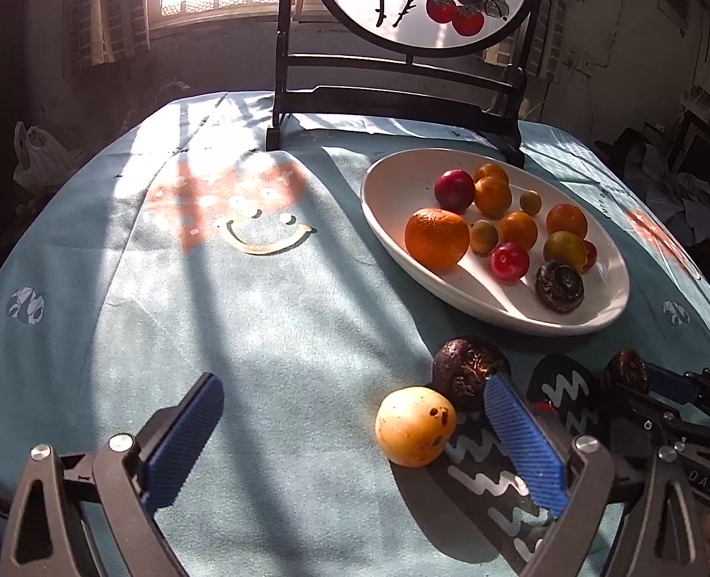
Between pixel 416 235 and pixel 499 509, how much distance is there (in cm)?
17.5

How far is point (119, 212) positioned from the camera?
9.39 inches

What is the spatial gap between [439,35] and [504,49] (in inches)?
21.26

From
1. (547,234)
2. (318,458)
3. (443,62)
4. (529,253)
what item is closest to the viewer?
(318,458)

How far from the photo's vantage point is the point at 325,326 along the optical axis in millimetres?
200

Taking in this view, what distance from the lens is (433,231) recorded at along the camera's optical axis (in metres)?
0.209

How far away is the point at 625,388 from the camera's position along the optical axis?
14.5 cm

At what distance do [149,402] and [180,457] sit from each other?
9.8 cm

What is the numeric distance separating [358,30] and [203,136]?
25.3 centimetres

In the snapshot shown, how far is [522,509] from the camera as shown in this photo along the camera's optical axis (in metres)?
0.130

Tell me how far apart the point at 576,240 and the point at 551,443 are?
22.2 centimetres

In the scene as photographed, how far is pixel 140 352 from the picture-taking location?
165 mm

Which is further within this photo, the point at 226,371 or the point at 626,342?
the point at 626,342

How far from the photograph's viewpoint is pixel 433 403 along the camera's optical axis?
14.0 cm

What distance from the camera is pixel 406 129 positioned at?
18.39 inches

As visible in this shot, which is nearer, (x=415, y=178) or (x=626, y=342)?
(x=626, y=342)

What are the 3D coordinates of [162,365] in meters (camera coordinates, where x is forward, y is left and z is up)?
(0.164, 0.111, -0.045)

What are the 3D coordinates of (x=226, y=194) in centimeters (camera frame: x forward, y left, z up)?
(27.7, 11.7, 8.5)

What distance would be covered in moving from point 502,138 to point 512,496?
48.9 centimetres

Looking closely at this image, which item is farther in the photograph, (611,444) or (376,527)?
(611,444)

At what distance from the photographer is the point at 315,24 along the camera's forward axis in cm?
75.2

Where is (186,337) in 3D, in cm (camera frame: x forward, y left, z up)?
(17.8, 10.1, -3.0)

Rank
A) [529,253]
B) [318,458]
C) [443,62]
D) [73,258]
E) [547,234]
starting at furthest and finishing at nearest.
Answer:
1. [443,62]
2. [547,234]
3. [529,253]
4. [73,258]
5. [318,458]
